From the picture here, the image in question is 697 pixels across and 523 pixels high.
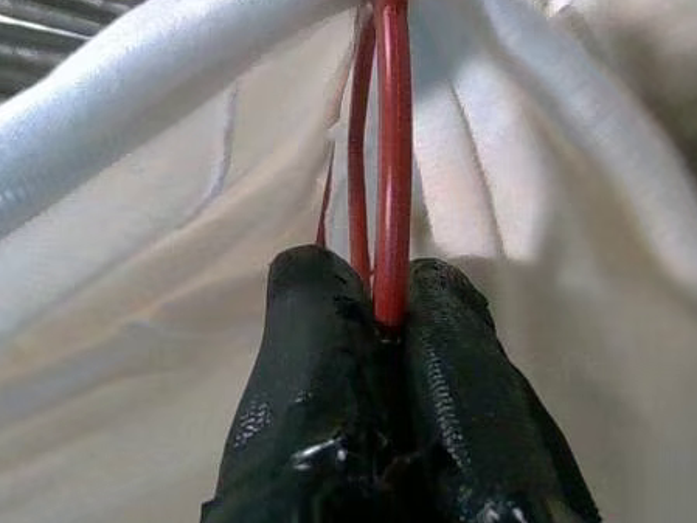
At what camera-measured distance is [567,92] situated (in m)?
0.116

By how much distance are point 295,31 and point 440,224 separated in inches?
1.90

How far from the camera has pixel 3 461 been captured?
12.9 cm

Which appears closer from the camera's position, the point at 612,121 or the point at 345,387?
the point at 345,387

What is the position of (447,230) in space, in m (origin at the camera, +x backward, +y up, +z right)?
(-0.124, 0.006, 0.019)

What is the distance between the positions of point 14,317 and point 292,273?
2.38 inches

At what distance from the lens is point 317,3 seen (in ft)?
0.306

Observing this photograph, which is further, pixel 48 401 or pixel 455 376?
pixel 48 401

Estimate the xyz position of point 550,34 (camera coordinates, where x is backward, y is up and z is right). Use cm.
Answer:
(-11.2, 4.1, 3.6)

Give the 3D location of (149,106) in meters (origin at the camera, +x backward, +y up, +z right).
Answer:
(-0.090, 0.023, -0.029)

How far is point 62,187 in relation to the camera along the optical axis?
0.298ft

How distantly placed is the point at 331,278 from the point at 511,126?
0.059m

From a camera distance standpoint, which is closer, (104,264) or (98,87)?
(98,87)

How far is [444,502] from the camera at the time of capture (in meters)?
0.061

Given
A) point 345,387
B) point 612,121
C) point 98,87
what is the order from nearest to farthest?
point 345,387
point 98,87
point 612,121

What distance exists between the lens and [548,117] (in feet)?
0.390

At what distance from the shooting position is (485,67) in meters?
0.114

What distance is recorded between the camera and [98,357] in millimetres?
131

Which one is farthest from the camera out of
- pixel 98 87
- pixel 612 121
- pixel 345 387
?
pixel 612 121

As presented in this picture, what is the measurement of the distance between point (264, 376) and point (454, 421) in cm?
2.0

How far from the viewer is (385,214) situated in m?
0.079
